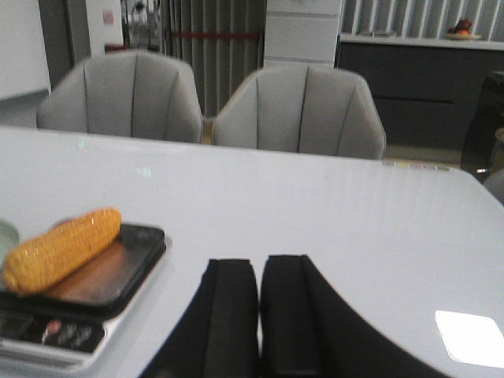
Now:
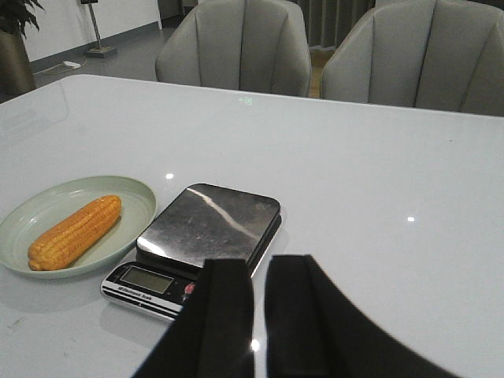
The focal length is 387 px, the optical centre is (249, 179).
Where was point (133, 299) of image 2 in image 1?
out of view
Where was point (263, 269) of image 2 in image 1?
[144, 301]
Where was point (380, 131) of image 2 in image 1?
[266, 171]
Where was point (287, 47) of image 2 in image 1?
[179, 101]
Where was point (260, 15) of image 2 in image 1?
[151, 71]
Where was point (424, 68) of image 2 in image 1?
[302, 124]
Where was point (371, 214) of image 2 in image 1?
[257, 241]
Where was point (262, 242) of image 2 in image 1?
[142, 272]
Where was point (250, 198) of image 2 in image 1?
[132, 229]
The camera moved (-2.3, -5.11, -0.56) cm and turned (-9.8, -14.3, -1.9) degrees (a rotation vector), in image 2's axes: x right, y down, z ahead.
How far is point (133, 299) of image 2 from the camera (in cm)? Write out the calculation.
Match in image 1: out of view, so can't triangulate
Depth ≈ 39.2 cm
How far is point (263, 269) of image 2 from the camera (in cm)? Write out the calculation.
Match in image 1: (144, 301)
Lens distortion: small
Corrected for the turn = (144, 301) rotated by (9.8, 14.3, 1.9) degrees = (243, 226)
Disparity in y = 226 - 269 = -43 px
Pixels from centre = 226 - 179 = 47 px
Depth = (focal length · move down - pixels from centre · move ahead) / disparity = (387 · (-5.11) - 47 · (-0.56)) / (-43) = (-1977.57 - (-26.32)) / (-43) = -1951.25 / (-43) = 45.4 cm
